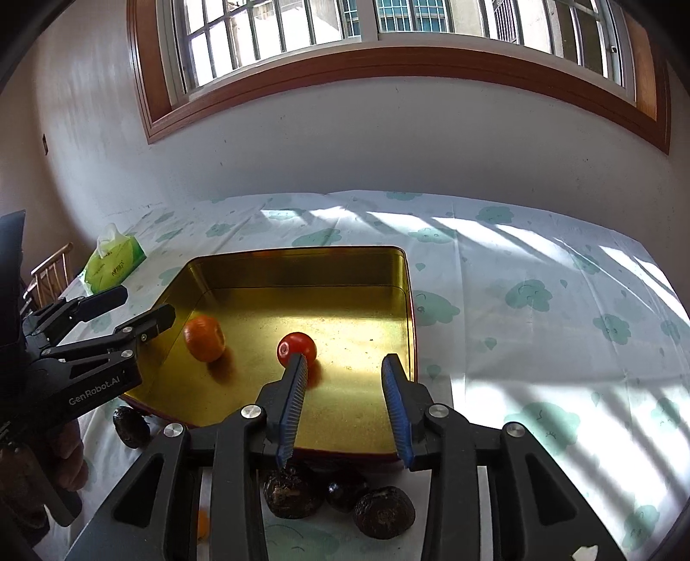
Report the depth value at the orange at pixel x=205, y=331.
Roughly 0.196m

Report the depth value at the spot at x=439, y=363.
Roughly 0.194m

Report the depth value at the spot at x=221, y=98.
Roughly 0.489m

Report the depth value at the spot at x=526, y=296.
Roughly 0.229m

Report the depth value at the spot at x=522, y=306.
Roughly 0.221m

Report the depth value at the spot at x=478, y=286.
Roughly 0.250m

